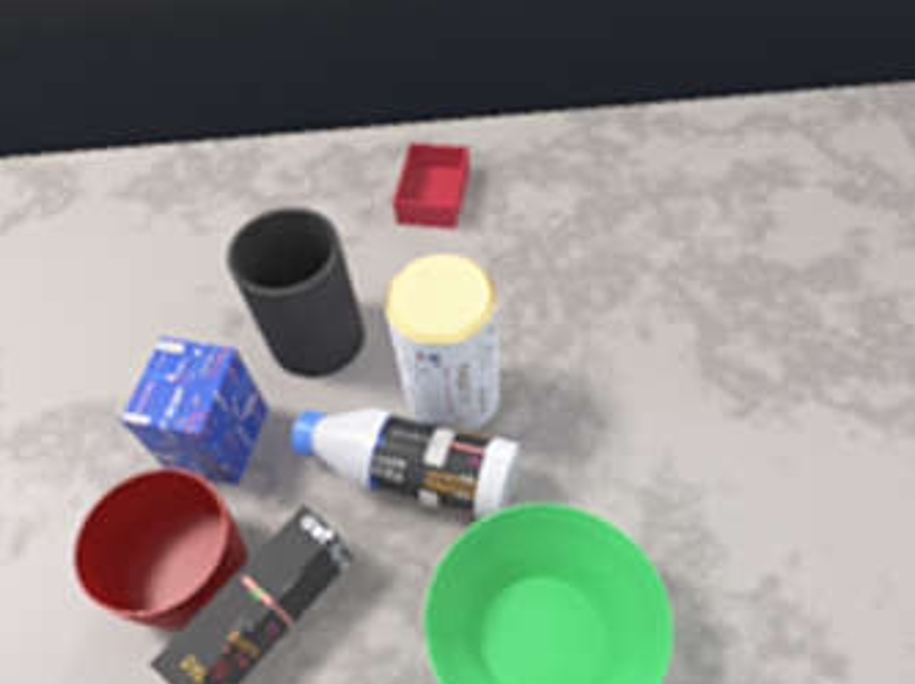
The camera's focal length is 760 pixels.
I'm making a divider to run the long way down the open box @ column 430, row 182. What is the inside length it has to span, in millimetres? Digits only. 67
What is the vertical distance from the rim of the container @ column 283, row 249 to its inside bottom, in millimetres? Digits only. 96
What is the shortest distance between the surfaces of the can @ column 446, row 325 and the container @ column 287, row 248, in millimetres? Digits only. 50
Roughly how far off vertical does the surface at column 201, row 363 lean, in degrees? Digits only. 90
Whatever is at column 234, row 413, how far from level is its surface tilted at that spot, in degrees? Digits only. 90
